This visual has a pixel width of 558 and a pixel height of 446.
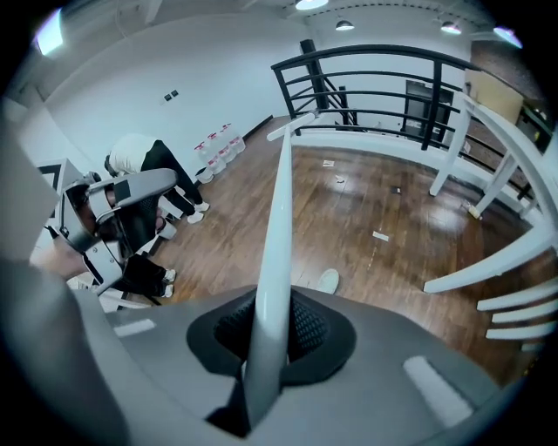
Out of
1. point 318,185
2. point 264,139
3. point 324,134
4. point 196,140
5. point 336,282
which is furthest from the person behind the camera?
point 264,139

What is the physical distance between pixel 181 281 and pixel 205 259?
37.5 centimetres

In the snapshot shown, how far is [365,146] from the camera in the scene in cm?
111.4

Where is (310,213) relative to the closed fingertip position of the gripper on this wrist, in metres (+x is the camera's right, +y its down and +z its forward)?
(0.269, -0.097, 0.872)

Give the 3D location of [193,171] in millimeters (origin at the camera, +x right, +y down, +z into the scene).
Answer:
(-1334, -787, 1855)

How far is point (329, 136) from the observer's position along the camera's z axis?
4.331ft

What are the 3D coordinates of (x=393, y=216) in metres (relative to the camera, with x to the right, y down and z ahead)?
(0.804, -0.022, 0.725)

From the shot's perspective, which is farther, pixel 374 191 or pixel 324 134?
pixel 324 134

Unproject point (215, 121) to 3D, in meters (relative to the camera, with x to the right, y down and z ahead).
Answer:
(-1.027, -1.667, 1.805)

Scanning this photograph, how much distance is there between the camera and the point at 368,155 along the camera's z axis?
108.7cm

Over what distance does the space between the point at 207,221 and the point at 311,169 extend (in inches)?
49.52

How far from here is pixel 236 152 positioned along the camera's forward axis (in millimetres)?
2106

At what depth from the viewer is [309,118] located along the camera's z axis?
44.3cm

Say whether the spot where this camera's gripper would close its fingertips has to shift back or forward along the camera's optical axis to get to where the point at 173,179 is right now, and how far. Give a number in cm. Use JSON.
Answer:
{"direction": "forward", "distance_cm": 3.0}

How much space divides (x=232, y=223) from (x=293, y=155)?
3.490 feet

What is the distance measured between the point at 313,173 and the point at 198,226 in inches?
55.04

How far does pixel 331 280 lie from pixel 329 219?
418mm

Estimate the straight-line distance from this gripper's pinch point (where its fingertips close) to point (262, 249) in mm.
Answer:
873

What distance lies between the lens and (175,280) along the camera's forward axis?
3.613 feet

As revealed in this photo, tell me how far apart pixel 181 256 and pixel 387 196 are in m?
2.03

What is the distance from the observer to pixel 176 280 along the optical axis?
1104 mm

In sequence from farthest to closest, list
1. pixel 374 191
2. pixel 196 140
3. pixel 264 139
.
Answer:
pixel 264 139, pixel 196 140, pixel 374 191

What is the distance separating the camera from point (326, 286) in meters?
0.68

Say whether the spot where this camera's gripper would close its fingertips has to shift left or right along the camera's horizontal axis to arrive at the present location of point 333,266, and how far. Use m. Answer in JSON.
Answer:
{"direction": "right", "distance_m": 0.348}

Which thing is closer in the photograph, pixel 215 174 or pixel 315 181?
pixel 315 181

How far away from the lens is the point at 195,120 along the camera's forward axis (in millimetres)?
1555

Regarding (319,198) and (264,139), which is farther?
(264,139)
